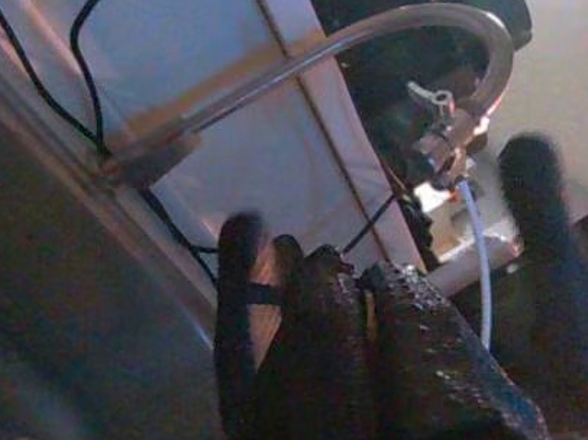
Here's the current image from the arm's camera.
Between point (x=109, y=68) and point (x=527, y=240), the lens is nearest to point (x=527, y=240).
The image puts point (x=291, y=167) at a depth of 24.1 inches.
The actual distance between point (x=23, y=119) and point (x=21, y=379) is close to 8.9 inches.
From where the picture was taken, point (x=23, y=119) is about 16.3 inches away.
The distance between the lens and point (x=21, y=379) is 19.5 inches.
Point (x=168, y=323) and point (x=527, y=240) are 17.2 inches apart.
